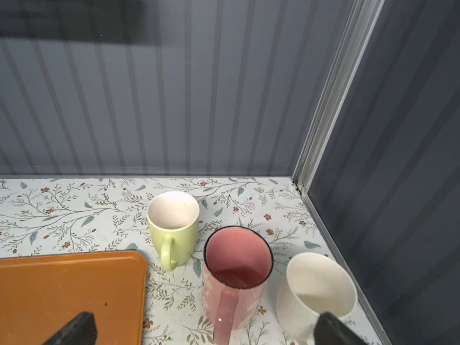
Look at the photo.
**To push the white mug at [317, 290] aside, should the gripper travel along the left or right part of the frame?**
right

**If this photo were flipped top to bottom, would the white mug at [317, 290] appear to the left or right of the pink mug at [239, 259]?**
right

